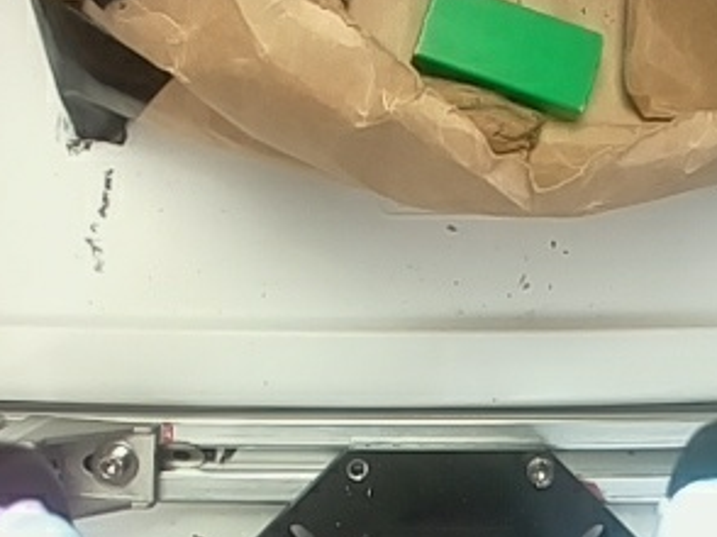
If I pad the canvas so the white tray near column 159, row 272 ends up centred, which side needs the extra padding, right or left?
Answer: Left
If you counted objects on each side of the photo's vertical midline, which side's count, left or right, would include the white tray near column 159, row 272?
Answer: Left
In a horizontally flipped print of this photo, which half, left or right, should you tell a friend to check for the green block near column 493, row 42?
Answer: Left
